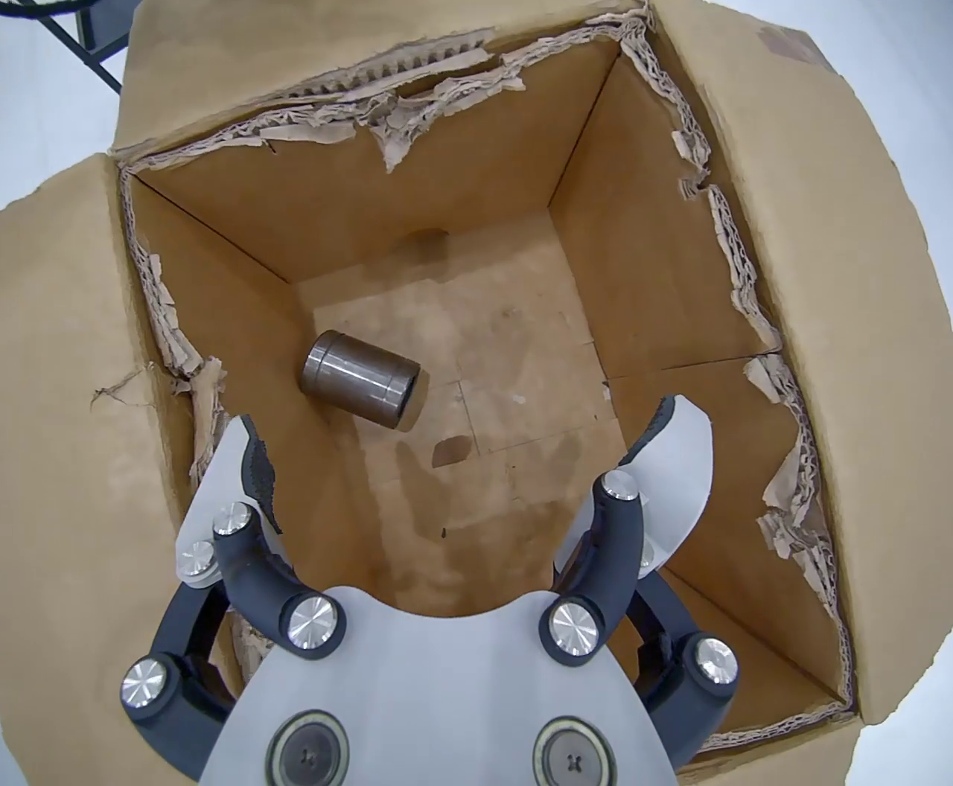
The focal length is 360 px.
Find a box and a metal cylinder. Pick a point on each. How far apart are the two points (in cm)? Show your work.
Box: at (587, 211), depth ~ 22.6 cm
Metal cylinder: at (365, 380), depth ~ 23.9 cm
Gap across the image ~ 18.2 cm
Depth gap = 23.9 - 22.6 = 1.3 cm
Straight-line distance = sqrt(gap across the image**2 + depth gap**2) = sqrt(18.2**2 + 1.3**2) = 18.2 cm
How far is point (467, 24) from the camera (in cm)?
13.2
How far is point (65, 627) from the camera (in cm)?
12.4
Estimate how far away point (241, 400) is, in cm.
18.1
